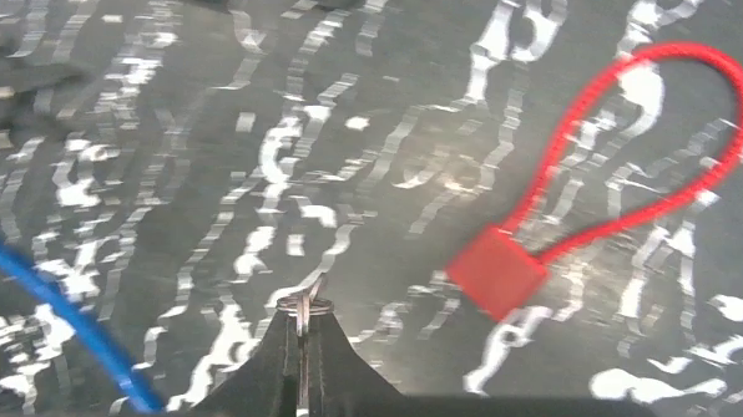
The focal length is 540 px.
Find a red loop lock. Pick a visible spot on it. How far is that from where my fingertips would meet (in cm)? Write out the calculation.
Where the fingertips would meet: at (285, 314), depth ≈ 14.9 cm
Red loop lock: at (498, 273), depth ≈ 23.2 cm
Ahead = object depth - fingertip depth = 23.2 - 14.9 = 8.3 cm
Right of the fingertips ≈ 8.7 cm
Down from the fingertips ≈ -0.8 cm
Straight-line distance = sqrt(ahead^2 + right^2 + down^2) = sqrt(8.3^2 + 8.7^2 + (-0.8)^2) = 12.1 cm
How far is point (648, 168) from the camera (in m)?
0.23
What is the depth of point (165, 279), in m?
0.30
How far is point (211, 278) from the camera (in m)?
0.29
